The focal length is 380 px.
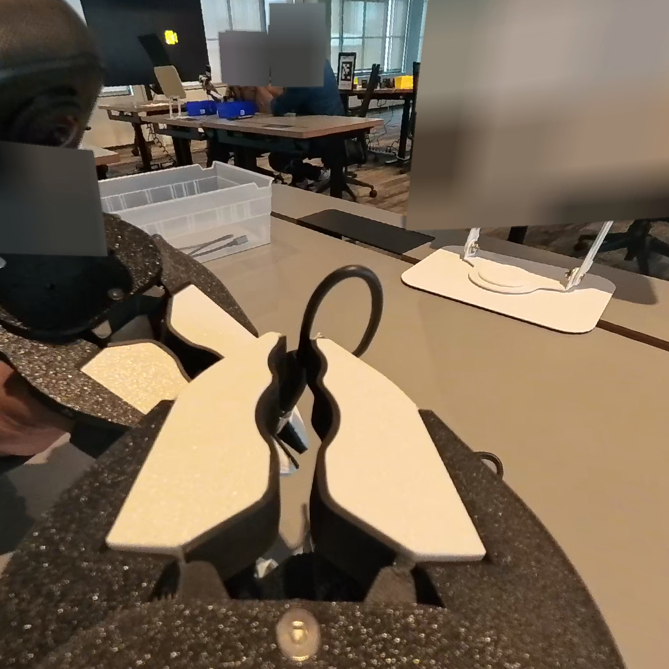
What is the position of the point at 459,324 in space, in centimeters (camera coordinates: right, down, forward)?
(13.8, -0.8, 44.8)

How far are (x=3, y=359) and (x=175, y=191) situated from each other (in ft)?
2.176

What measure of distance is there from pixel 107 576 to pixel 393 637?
0.142 ft

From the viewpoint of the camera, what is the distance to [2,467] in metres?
0.191

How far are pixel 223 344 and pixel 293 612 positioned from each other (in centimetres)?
12.8

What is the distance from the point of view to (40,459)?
274mm

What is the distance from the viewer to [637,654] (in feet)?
0.629

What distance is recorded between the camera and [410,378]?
1.206ft

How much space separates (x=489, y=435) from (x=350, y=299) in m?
0.247

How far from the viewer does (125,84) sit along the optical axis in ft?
16.189

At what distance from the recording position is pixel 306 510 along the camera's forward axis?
0.810ft

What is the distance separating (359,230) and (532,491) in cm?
53.6

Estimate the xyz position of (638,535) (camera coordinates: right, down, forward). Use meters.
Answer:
(0.186, 0.126, 0.246)

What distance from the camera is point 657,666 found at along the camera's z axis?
0.188 metres

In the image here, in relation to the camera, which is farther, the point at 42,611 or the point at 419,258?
the point at 419,258

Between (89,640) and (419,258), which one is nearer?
(89,640)

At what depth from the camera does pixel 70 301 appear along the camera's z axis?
0.140m

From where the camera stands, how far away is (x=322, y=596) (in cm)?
20.2

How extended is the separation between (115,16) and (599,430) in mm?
6515

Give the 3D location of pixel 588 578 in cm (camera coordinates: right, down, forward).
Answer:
(14.4, 14.0, 22.1)
